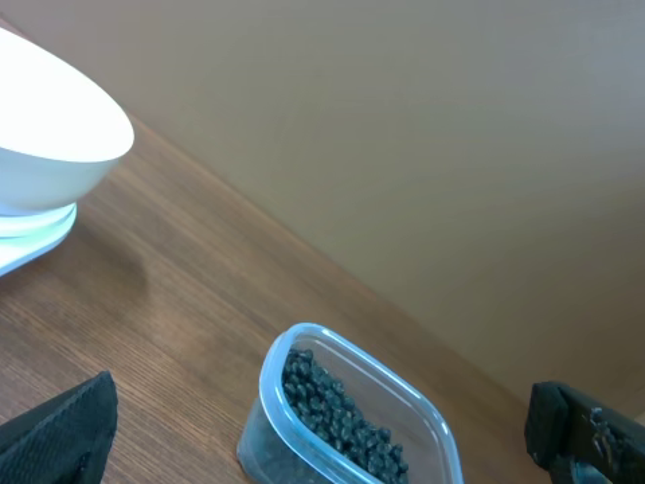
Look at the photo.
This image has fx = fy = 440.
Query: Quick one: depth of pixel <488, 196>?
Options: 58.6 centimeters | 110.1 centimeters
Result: 58.6 centimeters
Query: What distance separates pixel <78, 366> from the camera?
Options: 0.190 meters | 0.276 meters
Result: 0.276 meters
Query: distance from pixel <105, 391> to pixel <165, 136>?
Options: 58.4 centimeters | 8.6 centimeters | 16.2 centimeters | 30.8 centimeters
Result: 58.4 centimeters
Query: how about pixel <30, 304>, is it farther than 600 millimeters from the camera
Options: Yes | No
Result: No
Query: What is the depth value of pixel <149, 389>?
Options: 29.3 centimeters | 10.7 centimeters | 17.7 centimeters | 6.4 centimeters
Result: 29.3 centimeters
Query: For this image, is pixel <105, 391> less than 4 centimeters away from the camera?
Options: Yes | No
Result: No
